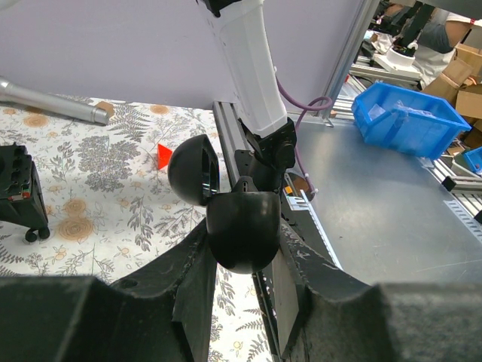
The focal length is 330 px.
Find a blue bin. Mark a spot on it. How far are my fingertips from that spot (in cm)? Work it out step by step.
Where the fingertips would meet: pixel (243, 225), depth ≈ 14.9 cm
Blue bin: pixel (410, 122), depth ≈ 76.5 cm
Ahead = object depth - fingertip depth = 76.5 - 14.9 = 61.6 cm
Right of the fingertips ≈ 38.6 cm
Down from the fingertips ≈ -16.6 cm
Total distance = sqrt(ahead^2 + right^2 + down^2) = sqrt(61.6^2 + 38.6^2 + (-16.6)^2) = 74.6 cm
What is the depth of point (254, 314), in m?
0.403
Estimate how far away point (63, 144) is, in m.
0.559
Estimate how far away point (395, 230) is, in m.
0.589
